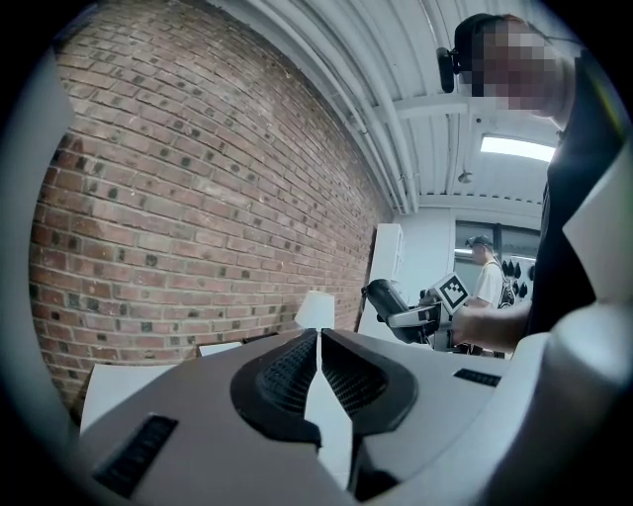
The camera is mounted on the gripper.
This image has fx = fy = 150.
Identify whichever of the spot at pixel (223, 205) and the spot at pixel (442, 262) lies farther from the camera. The spot at pixel (442, 262) is further away.
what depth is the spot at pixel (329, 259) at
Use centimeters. Approximately 113 cm.
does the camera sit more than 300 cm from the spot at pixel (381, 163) no
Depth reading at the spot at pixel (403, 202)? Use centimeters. The camera is 217 cm from the spot at pixel (403, 202).
